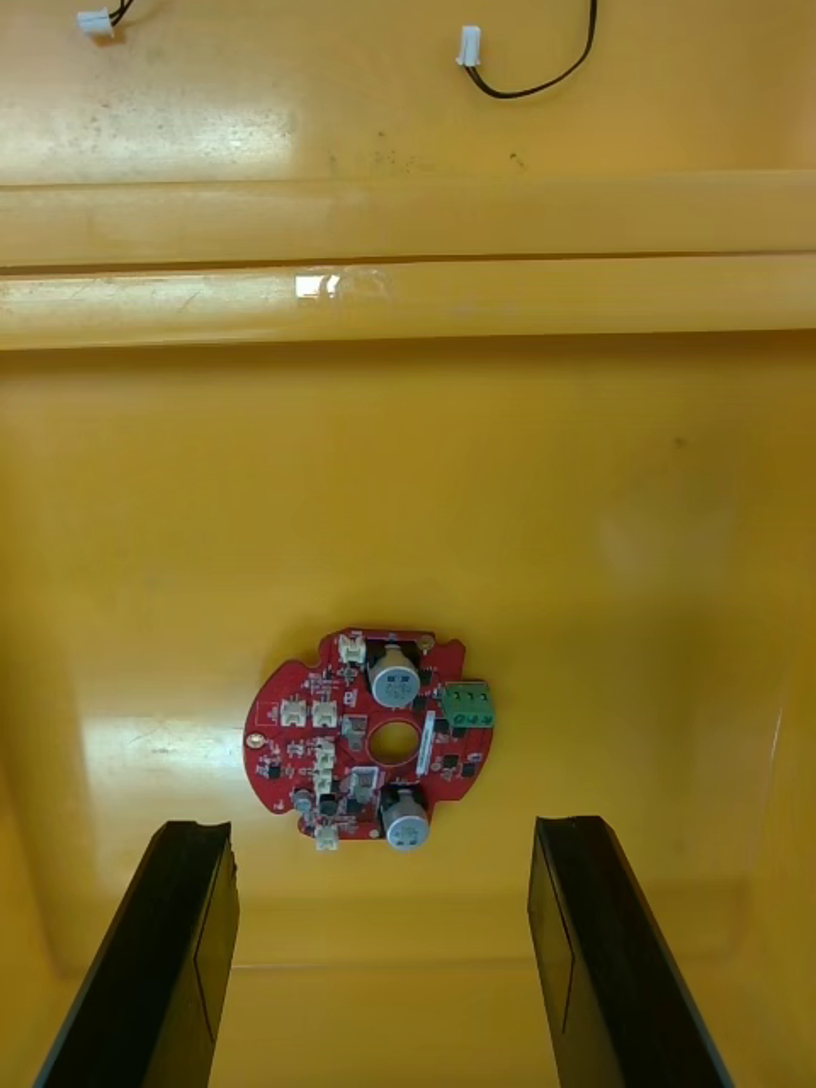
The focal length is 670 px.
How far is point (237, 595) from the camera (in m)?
0.233
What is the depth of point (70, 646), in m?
0.239
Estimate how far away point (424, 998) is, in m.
0.285
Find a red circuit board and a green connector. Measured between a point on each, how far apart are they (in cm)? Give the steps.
Red circuit board: at (289, 731), depth ≈ 23.1 cm
Green connector: at (471, 704), depth ≈ 23.6 cm
Offset in the image plane ≈ 6.4 cm
Depth offset = 23.6 - 23.1 = 0.5 cm
Straight-line distance = sqrt(offset in the image plane^2 + depth offset^2) = sqrt(6.4^2 + 0.5^2) = 6.4 cm
